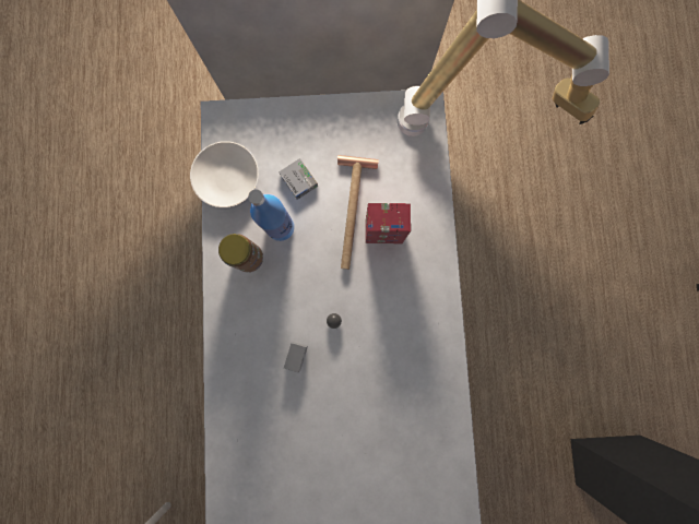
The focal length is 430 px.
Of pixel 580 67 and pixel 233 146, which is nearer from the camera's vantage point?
pixel 580 67

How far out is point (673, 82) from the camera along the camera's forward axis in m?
1.959

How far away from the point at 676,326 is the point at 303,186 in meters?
1.729

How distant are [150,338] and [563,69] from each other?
2205 millimetres

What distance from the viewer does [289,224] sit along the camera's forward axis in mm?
1082

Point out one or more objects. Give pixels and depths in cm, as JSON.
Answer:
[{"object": "hammer", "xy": [353, 201], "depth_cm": 114.0}, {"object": "box", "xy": [298, 178], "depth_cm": 114.6}, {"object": "bottle", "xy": [271, 215], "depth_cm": 94.2}, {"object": "block", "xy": [295, 357], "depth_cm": 107.3}]

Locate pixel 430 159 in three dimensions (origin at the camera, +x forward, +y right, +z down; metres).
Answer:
(1.180, 0.224, -0.282)

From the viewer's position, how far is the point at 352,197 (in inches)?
44.98

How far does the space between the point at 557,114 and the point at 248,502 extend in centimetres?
195.4

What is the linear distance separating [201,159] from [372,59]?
60.7cm

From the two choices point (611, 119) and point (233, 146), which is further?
point (611, 119)

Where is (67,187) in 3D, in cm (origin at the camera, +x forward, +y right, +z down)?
(191.2, -126.2, -33.4)

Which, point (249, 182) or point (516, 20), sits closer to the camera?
point (516, 20)

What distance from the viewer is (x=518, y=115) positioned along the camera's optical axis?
194.3 cm

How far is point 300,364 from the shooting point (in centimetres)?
107.1

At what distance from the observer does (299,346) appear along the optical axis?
1076mm

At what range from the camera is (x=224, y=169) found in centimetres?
117.5

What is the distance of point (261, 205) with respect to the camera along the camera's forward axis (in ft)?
2.898
